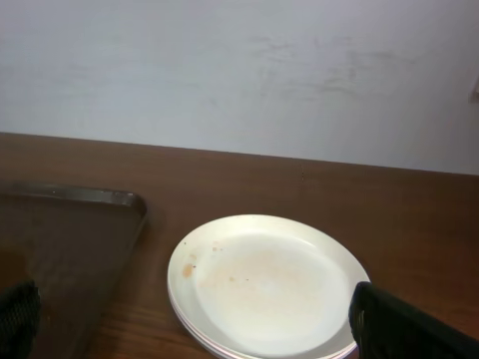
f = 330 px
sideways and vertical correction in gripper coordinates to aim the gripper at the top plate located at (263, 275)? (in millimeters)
Move 71 millimeters right and 158 millimeters down.
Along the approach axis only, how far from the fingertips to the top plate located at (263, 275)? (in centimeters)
19.0 centimeters more.
